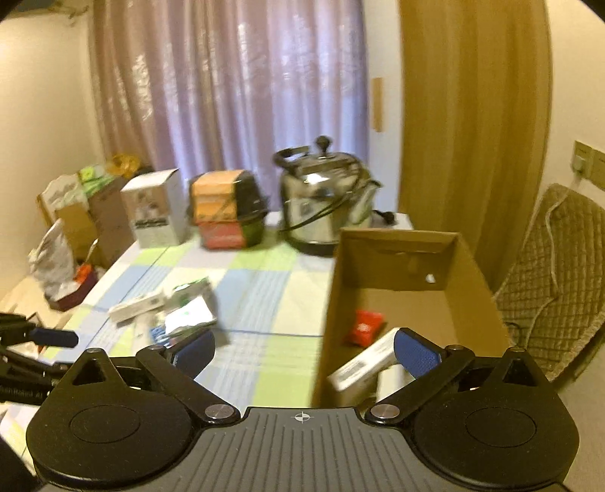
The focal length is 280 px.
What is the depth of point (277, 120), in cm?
148.2
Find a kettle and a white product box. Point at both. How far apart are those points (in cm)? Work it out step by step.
Kettle: at (328, 190), depth ≈ 55.9 cm
White product box: at (154, 200), depth ≈ 63.6 cm
Difference in the image plane ≈ 43.0 cm
Depth difference = 63.6 - 55.9 = 7.7 cm
Total distance = sqrt(difference in the image plane^2 + depth difference^2) = sqrt(43.0^2 + 7.7^2) = 43.7 cm
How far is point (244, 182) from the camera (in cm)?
59.6
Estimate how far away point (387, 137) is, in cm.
87.7
